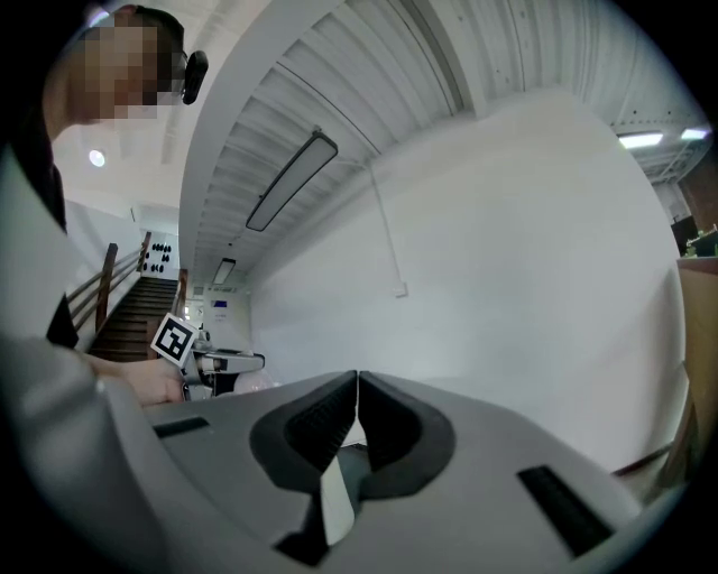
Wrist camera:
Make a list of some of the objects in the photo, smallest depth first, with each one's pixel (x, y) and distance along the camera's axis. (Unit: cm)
- long ceiling light: [319, 149], 89.5 cm
- long ceiling light: [227, 265], 209.0 cm

